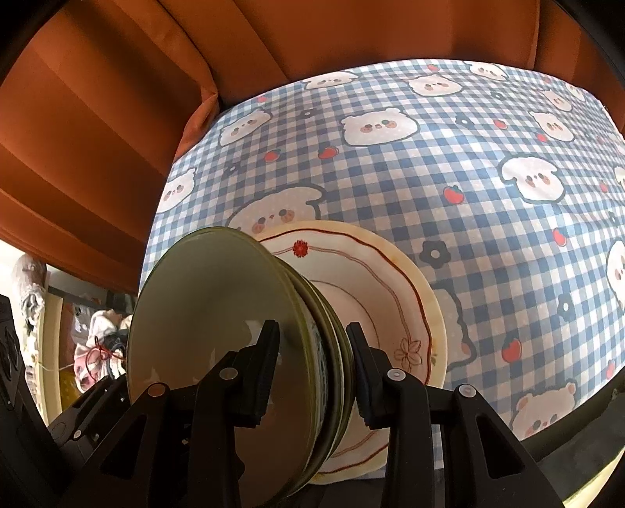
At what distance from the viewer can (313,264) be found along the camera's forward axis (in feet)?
0.59

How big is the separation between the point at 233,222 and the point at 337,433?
0.831ft

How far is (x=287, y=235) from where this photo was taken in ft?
0.59

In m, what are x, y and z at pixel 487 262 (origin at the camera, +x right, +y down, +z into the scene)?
(0.161, -0.005, 0.176)

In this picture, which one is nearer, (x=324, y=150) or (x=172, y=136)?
(x=324, y=150)

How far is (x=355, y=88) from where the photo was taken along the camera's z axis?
0.31m

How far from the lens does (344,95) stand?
1.020 feet

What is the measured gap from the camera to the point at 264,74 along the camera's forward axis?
341 mm

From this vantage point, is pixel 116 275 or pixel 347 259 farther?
pixel 116 275

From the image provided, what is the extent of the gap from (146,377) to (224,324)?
2.50 inches

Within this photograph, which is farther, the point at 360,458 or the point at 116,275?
the point at 116,275

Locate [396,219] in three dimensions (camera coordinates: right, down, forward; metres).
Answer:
(0.082, -0.047, 0.217)

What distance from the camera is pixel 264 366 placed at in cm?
8.2

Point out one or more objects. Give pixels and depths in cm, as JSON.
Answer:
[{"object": "tablecloth", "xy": [469, 195], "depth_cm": 20.1}, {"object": "green plate", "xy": [211, 297], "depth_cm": 12.4}]

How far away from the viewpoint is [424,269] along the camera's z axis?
19.3 centimetres

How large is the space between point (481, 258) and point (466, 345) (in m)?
0.08

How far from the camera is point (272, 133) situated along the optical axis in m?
0.32

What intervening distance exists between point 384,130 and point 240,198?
0.669 feet
